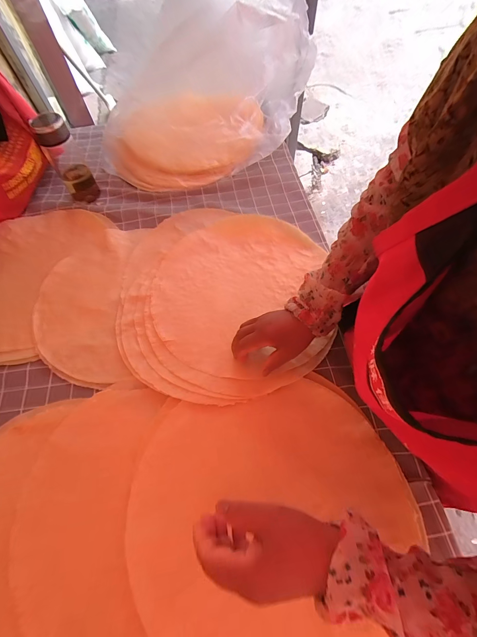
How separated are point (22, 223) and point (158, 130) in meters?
0.393

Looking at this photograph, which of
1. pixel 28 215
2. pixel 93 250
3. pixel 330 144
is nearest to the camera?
pixel 93 250

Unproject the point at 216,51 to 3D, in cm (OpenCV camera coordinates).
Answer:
(-5.1, -59.7, 64.7)

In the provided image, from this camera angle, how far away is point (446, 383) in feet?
0.658

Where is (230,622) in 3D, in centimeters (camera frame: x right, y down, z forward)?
(-0.9, 34.7, 32.3)

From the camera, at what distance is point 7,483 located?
40.3 centimetres

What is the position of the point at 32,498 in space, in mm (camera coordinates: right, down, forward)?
(-290, 252, 394)

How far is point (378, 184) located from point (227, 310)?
30.8 centimetres

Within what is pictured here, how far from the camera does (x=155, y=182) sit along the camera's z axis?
715 mm

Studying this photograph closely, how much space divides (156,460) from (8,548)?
0.706 ft

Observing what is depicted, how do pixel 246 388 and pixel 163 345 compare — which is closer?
pixel 246 388

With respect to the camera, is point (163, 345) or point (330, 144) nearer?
point (163, 345)

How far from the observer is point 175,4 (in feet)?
2.174

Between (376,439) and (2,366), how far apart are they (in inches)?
24.67

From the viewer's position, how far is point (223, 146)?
2.220ft

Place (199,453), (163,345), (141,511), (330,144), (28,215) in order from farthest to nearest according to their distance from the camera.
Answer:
(330,144) > (28,215) > (163,345) > (199,453) > (141,511)

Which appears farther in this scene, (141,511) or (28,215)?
(28,215)

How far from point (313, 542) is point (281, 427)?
204 millimetres

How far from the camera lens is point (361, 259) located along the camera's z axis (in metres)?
0.381

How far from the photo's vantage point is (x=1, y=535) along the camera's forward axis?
37.7 cm

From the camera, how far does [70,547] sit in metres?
0.365

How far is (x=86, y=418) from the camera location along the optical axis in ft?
1.448

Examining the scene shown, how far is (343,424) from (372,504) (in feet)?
0.338
